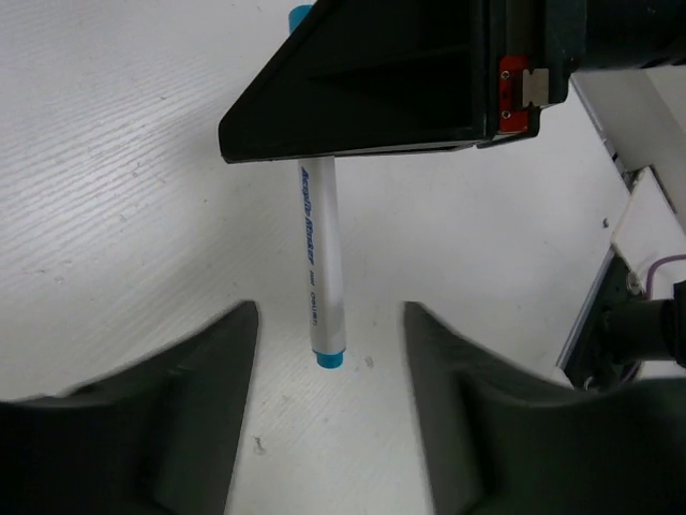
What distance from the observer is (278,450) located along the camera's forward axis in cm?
23.9

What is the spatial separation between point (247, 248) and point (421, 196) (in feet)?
0.51

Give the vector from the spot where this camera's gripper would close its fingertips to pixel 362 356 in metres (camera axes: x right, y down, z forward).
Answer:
(0.017, 0.046, 0.133)

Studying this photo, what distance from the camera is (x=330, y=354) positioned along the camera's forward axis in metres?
0.14

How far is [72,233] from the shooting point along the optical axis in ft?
0.66

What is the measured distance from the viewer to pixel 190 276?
0.752 feet

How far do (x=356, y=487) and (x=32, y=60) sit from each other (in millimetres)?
296

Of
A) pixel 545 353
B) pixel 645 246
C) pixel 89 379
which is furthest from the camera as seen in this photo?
pixel 645 246

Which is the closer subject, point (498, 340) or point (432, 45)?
point (432, 45)

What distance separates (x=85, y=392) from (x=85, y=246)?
0.522 feet

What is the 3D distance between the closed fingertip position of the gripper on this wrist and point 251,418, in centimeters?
12.0

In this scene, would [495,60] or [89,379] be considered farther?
[89,379]

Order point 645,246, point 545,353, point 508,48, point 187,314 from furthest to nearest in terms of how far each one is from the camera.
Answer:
point 645,246 > point 545,353 > point 187,314 > point 508,48

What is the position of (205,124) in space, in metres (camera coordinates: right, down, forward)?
(-0.084, -0.083, 0.249)

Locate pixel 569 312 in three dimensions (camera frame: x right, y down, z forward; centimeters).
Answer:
(23.1, 5.1, 43.0)

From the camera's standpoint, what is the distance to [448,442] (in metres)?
0.09

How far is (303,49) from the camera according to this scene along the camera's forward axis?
123 mm

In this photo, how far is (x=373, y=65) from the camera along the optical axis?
4.65 inches

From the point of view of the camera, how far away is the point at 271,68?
0.12 meters

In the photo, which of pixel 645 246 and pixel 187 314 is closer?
pixel 187 314

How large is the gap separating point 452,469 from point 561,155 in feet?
1.59

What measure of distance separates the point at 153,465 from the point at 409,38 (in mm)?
122

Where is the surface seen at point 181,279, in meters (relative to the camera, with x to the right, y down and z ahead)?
(-0.089, 0.009, 0.227)

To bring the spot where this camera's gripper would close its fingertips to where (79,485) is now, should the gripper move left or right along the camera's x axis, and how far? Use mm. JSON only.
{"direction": "left", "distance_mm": 30}

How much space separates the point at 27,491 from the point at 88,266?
7.19 inches

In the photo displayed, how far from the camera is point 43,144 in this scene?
202 millimetres

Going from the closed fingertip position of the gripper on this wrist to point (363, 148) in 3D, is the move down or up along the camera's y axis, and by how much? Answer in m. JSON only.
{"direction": "up", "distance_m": 0.050}
